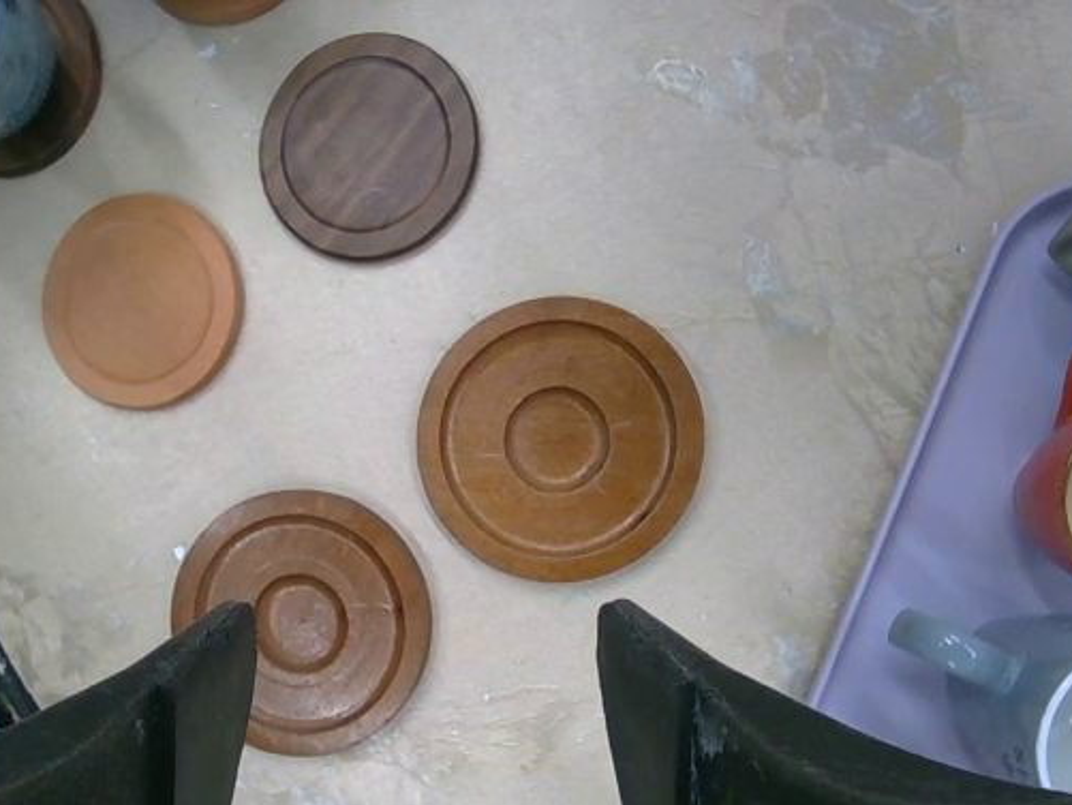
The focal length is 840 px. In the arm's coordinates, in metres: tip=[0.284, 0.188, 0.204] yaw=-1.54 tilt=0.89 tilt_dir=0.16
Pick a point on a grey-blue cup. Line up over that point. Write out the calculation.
Grey-blue cup: at (1023, 684)
Where the gripper would land: (503, 559)
Error right in the picture ~ 0.155 m
Error up in the picture ~ -0.031 m
Picture right, in the arm's axes = (cos(yaw), sin(yaw)) = (cos(-1.54), sin(-1.54)) = (0.031, -1.000)
Picture up, in the arm's axes = (-sin(yaw), cos(yaw)) = (1.000, 0.031)
Move = error right * picture right + error up * picture up = 0.155 * (0.031, -1.000) + (-0.031) * (1.000, 0.031) = (-0.026, -0.156) m
Goal = tip + move = (0.284, 0.188) + (-0.026, -0.156) = (0.258, 0.032) m
Length of the move = sqrt((-0.026)**2 + (-0.156)**2) = 0.158 m
Lined up already (within 0.02 m)? 0.158 >= 0.02, so no
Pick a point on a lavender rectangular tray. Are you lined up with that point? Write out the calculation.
Lavender rectangular tray: at (953, 557)
Where the gripper would land: (503, 559)
Error right in the picture ~ 0.165 m
Error up in the picture ~ 0.002 m
Picture right, in the arm's axes = (cos(yaw), sin(yaw)) = (cos(-1.54), sin(-1.54)) = (0.031, -1.000)
Picture up, in the arm's axes = (-sin(yaw), cos(yaw)) = (1.000, 0.031)
Move = error right * picture right + error up * picture up = 0.165 * (0.031, -1.000) + 0.002 * (1.000, 0.031) = (0.007, -0.165) m
Goal = tip + move = (0.284, 0.188) + (0.007, -0.165) = (0.291, 0.023) m
Length of the move = sqrt(0.007**2 + (-0.165)**2) = 0.165 m
Lined up (within 0.02 m)? 0.165 >= 0.02, so no
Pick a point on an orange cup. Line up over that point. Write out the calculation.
Orange cup: at (1062, 480)
Where the gripper would land: (503, 559)
Error right in the picture ~ 0.175 m
Error up in the picture ~ 0.028 m
Picture right, in the arm's axes = (cos(yaw), sin(yaw)) = (cos(-1.54), sin(-1.54)) = (0.031, -1.000)
Picture up, in the arm's axes = (-sin(yaw), cos(yaw)) = (1.000, 0.031)
Move = error right * picture right + error up * picture up = 0.175 * (0.031, -1.000) + 0.028 * (1.000, 0.031) = (0.033, -0.174) m
Goal = tip + move = (0.284, 0.188) + (0.033, -0.174) = (0.317, 0.014) m
Length of the move = sqrt(0.033**2 + (-0.174)**2) = 0.177 m
Lined up already (within 0.02 m)? 0.177 >= 0.02, so no
